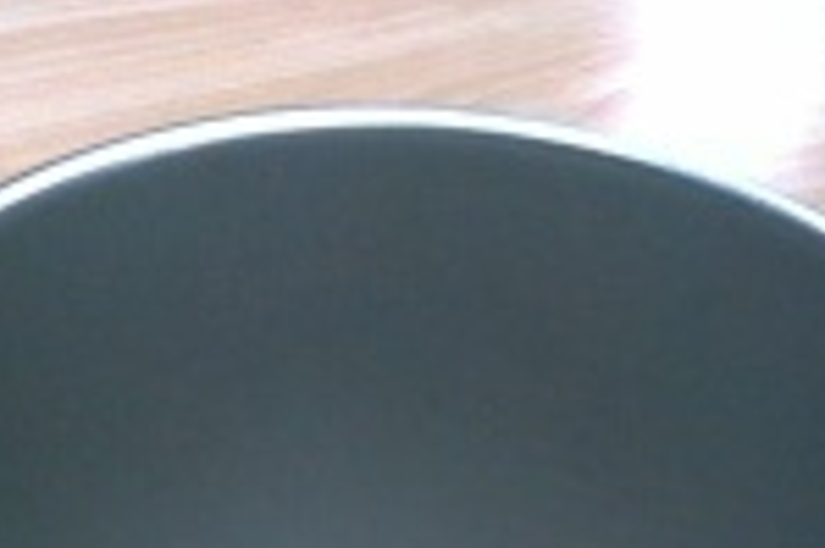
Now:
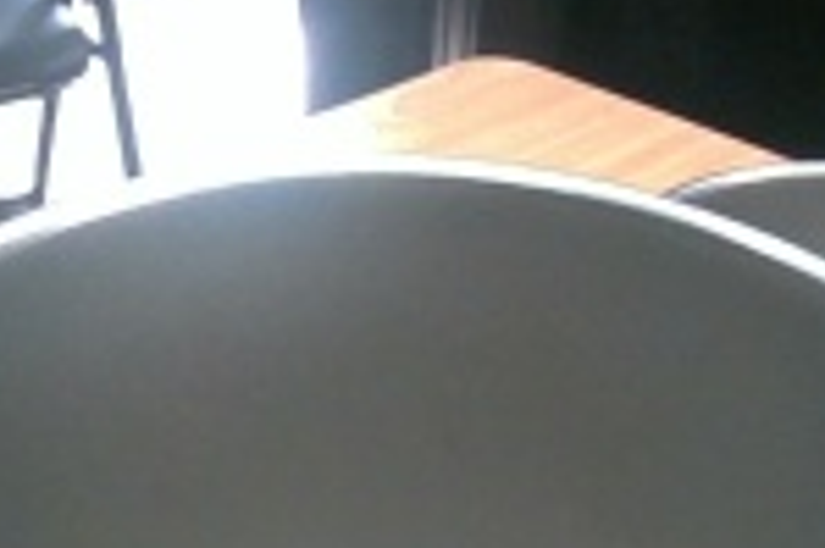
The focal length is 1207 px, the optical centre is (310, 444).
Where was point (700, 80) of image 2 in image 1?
out of view
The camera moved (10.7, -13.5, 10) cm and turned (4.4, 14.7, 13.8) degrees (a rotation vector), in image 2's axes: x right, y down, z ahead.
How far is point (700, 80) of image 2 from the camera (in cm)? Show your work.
Match in image 1: out of view, so can't triangulate
Depth: about 146.3 cm
